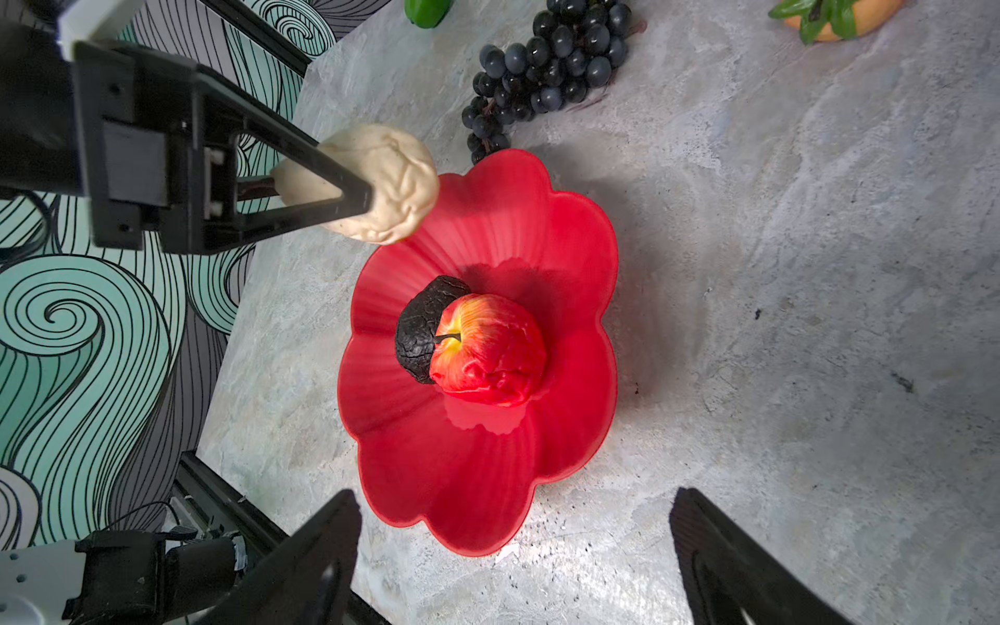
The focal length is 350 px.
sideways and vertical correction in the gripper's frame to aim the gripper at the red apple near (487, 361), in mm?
To line the gripper up with the red apple near (487, 361) in its own frame, it should move 14 mm to the left and 30 mm down.
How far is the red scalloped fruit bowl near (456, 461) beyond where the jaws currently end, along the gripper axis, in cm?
Approx. 12 cm.
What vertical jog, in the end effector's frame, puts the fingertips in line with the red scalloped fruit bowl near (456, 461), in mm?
Go 117 mm down.
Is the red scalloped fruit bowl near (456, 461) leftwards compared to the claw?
yes
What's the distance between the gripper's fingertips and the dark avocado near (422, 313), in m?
Around 0.19 m, I'd say.
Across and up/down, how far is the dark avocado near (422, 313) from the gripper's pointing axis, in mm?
Move 68 mm to the left and 34 mm down.
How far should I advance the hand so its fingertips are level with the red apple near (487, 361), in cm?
Around 11 cm to go.
